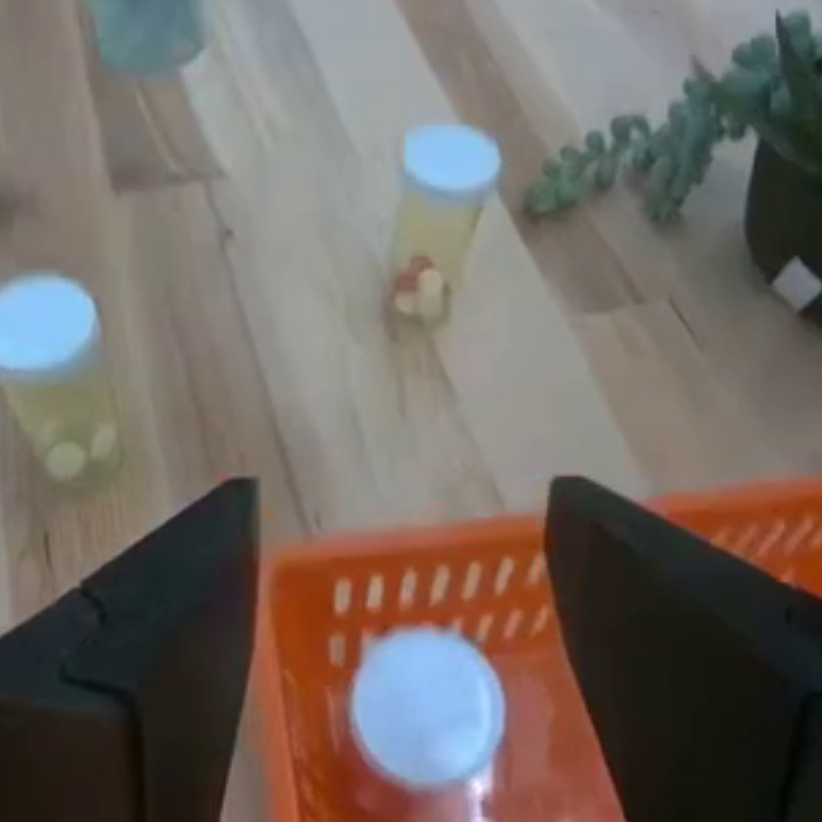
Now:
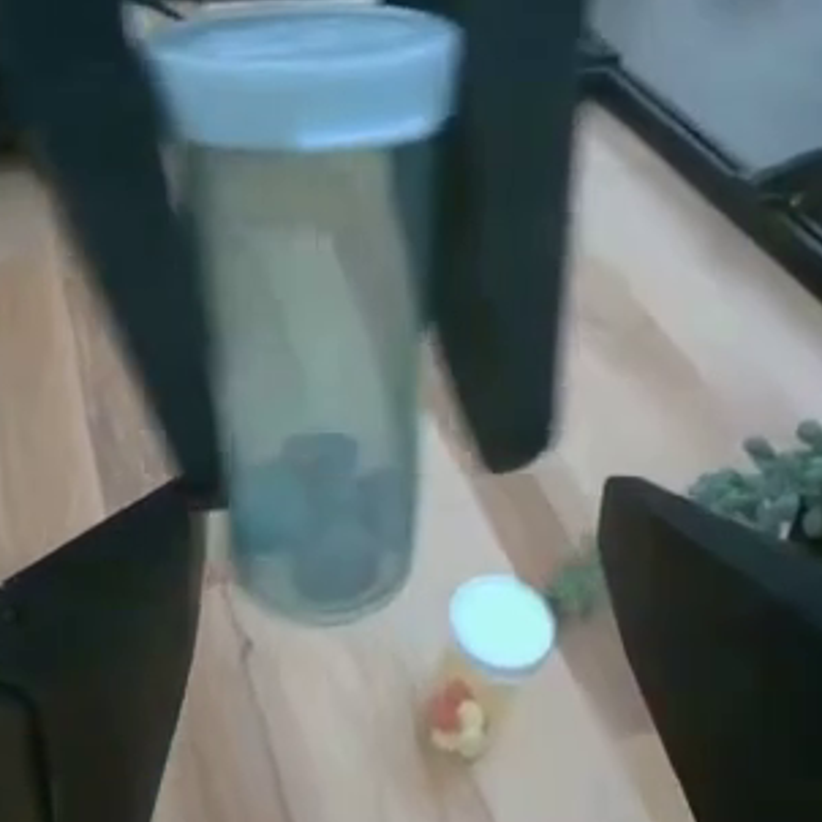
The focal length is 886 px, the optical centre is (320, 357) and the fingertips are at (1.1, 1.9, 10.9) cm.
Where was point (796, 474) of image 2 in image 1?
[771, 55]
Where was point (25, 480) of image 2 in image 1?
[21, 103]
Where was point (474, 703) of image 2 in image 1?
[435, 270]
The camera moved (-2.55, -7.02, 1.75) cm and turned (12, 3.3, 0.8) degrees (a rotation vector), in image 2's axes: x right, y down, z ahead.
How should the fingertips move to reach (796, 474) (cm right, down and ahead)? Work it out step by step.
Same point in image 1: (771, 55)
Lens distortion: small
Without the rotation = (771, 55) rotated by (-12, -3.3, -0.8) degrees = (687, 251)
Shift in y = 251 − 474 = -223 px
Pixels from centre = 251 − 357 = -106 px
Depth = (focal length × move down − pixels from centre × move ahead) / shift = (886 × (-7.02) − (-106) × 1.75) / (-223) = (-6219.72 − (-185.5)) / (-223) = -6034.22 / (-223) = 27.1 cm
Right of the camera = (x − centre x) × depth / focal length = (796 − 320) × 27.1 / 886 = 14.6 cm
Down from the camera = (y − centre y) × depth / focal length = (474 − 357) × 27.1 / 886 = 3.6 cm
From the fingertips = (right, down, depth) − fingertips = (14.6, 3.6, 27.1) − (1.1, 1.9, 10.9) = (13.5, 1.7, 16.2) cm
Between the fingers? no
